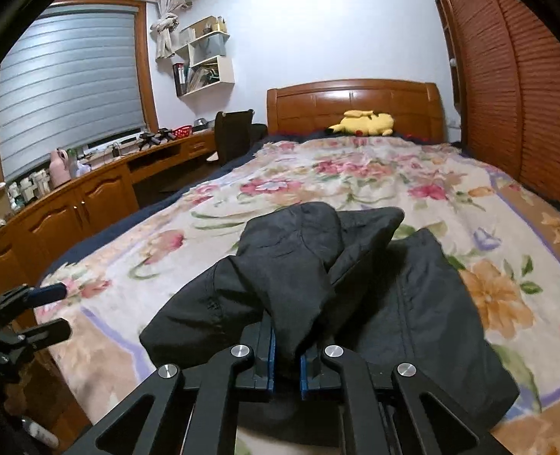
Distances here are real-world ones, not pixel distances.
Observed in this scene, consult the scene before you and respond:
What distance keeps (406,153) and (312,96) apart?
1010 millimetres

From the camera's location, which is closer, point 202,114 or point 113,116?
point 113,116

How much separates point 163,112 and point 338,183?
1939mm

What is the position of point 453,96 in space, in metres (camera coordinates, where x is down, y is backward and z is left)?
(-1.094, -1.335, -1.369)

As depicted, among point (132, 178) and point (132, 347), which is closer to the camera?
point (132, 347)

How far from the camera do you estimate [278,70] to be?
177.9cm

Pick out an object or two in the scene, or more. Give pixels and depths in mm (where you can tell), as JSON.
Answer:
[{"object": "wooden desk", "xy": [96, 192], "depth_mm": 1014}, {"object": "jacket", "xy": [288, 276]}, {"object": "dark chair", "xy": [232, 134], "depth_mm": 1457}]

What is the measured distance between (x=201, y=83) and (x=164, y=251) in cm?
201.8

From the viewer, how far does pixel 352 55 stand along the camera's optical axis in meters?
1.520

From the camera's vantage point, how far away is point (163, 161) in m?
1.472

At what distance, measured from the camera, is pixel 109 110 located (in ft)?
4.494

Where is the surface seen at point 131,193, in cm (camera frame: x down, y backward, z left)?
(-22.0, -123.8, 88.8)

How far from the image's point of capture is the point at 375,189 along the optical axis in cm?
63.9

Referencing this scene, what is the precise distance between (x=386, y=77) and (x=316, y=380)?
2.078 metres

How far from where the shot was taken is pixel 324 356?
75 millimetres

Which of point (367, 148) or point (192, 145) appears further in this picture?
point (192, 145)

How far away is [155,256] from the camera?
476mm

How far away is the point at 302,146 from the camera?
1511 mm
